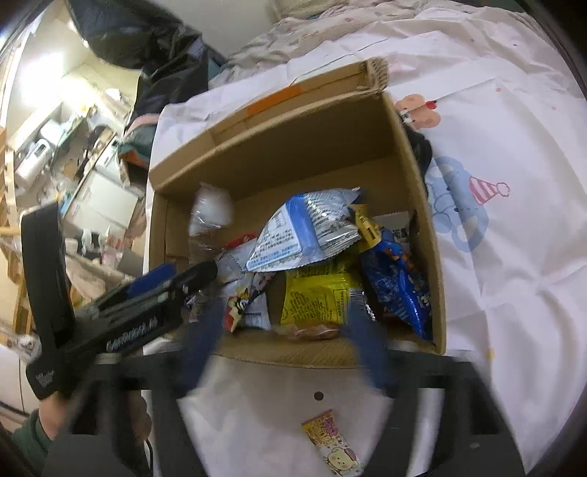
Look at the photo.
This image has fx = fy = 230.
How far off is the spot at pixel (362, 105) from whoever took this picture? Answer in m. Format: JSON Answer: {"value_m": 0.142}
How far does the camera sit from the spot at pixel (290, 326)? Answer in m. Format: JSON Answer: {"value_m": 0.210}
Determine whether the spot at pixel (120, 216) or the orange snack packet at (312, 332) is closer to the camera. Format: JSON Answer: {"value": "orange snack packet at (312, 332)"}
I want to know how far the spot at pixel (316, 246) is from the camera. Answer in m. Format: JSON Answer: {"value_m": 0.164}
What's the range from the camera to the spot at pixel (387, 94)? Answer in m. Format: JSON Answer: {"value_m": 0.125}
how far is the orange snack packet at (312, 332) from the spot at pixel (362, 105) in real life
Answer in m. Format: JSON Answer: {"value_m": 0.194}
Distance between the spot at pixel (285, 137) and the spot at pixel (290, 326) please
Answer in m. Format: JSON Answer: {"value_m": 0.176}
